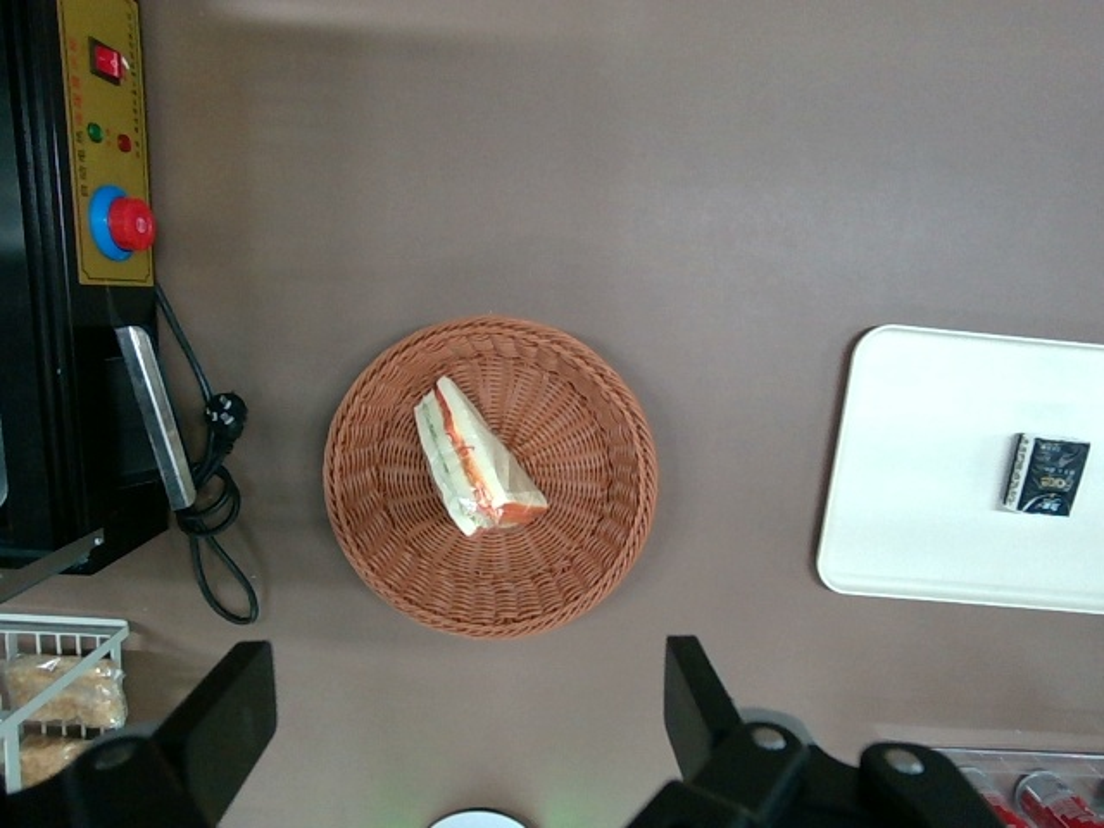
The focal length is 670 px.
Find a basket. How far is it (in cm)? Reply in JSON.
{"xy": [587, 520], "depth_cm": 63.6}
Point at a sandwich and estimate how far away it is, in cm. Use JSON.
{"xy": [470, 456], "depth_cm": 53.6}
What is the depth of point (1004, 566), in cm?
66.7
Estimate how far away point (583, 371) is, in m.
0.58
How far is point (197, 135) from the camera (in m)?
0.58
